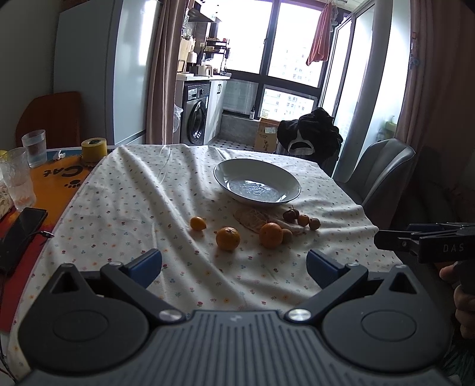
**how far is the white bowl seen at x=254, y=183 from the yellow tape roll seen at x=94, y=148 in real life
Roughly is fine.**
About 45cm

**I'm about to grab the small orange fruit seen at x=228, y=237. How wide is it? Roughly is fine.**
About 4cm

**From this vantage point, how far off is the small orange fruit seen at x=228, y=237? Roughly is fine.**
About 34cm

